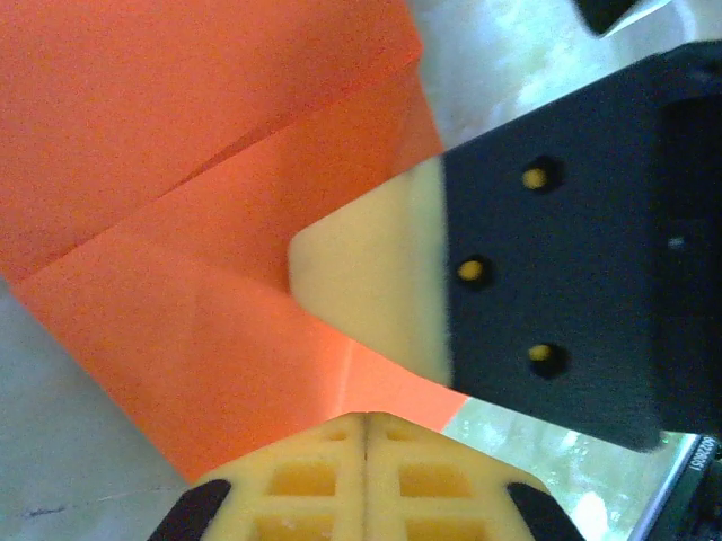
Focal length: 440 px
Seen from the camera, the point at column 302, row 272 lies at a depth of 9 cm.
Between the point at column 697, row 107 and the point at column 375, row 399, the one lying at greater depth is the point at column 375, row 399.
Along the camera's viewing axis, the point at column 423, row 428 is 8 cm out.
The 3D distance between the point at column 105, row 392 and the point at column 173, row 191 comes to 4 cm.
Seen from the camera, the point at column 173, row 191 lies at a depth of 8 cm.
The point at column 102, row 201 appears at a camera distance of 7 cm.
